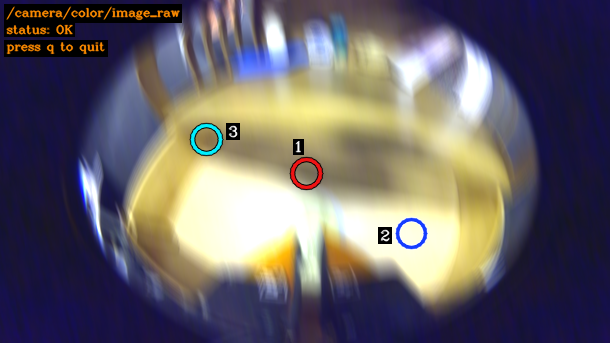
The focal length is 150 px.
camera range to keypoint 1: 22.3 cm
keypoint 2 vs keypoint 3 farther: keypoint 3
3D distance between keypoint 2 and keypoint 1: 18.5 cm
